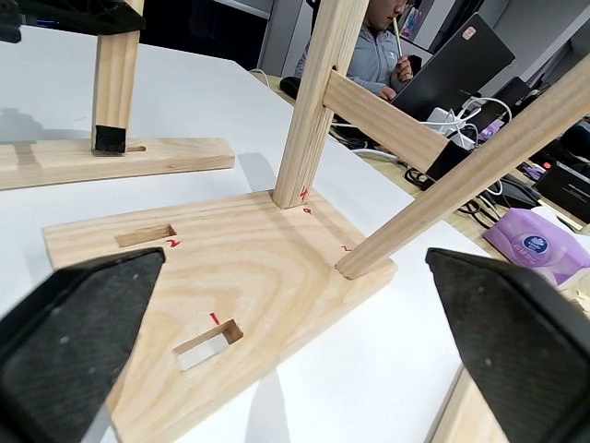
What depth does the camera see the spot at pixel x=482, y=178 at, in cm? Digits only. 15.6
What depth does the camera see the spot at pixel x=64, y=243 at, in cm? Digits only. 16.5
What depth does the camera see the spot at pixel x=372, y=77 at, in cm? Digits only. 110.9
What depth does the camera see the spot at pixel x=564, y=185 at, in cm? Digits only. 84.9
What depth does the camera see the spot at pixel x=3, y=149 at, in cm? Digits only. 20.7
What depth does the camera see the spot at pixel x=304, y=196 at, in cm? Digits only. 28.1
